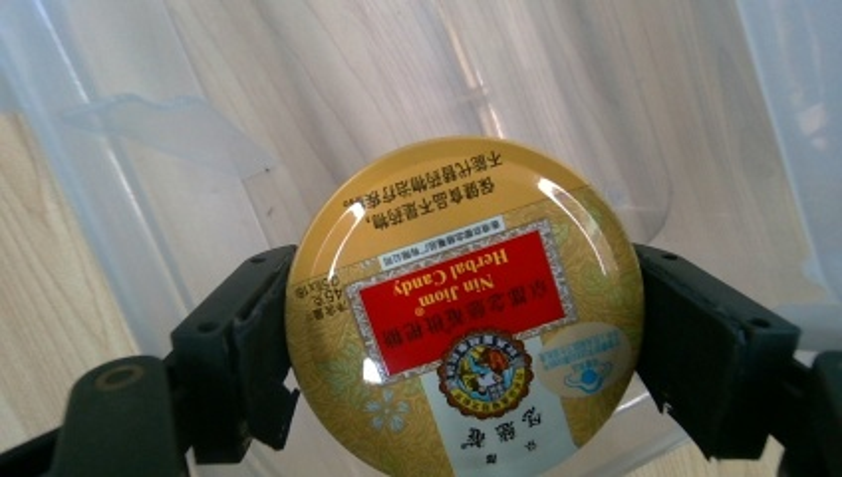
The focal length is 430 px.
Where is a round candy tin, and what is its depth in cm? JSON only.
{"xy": [465, 289], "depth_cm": 7.7}
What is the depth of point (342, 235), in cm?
7.6
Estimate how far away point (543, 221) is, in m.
0.077
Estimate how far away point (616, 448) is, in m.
0.199
